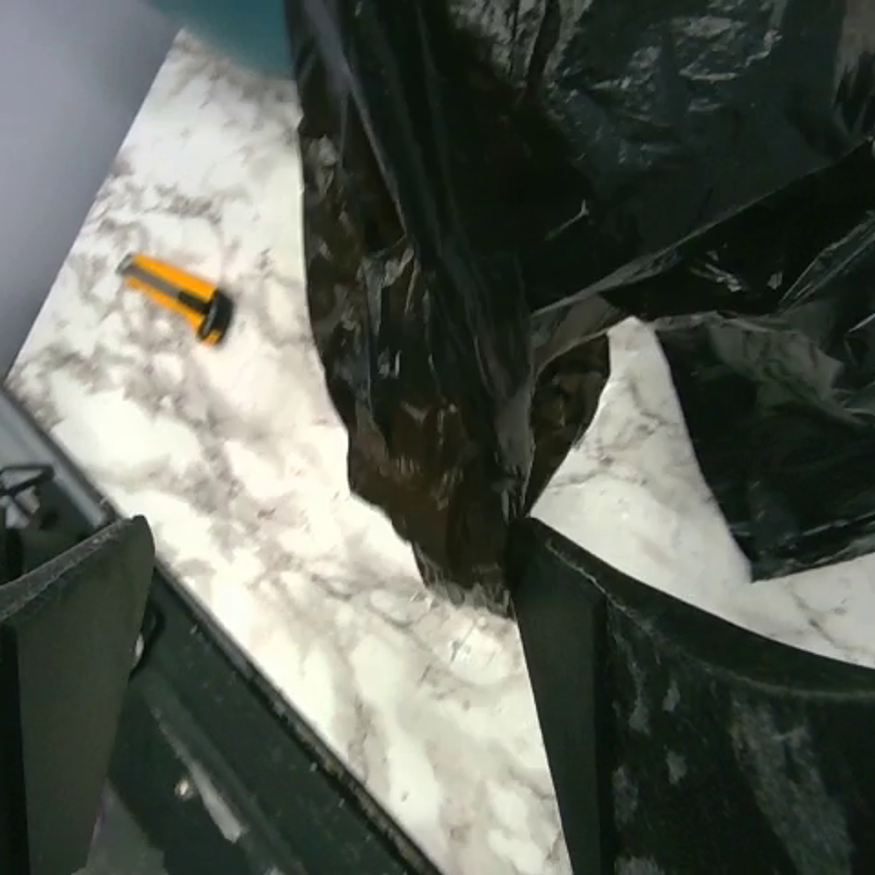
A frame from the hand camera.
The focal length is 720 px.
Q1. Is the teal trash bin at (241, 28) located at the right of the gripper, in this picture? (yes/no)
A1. no

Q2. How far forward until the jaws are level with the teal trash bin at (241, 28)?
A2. About 0.412 m.

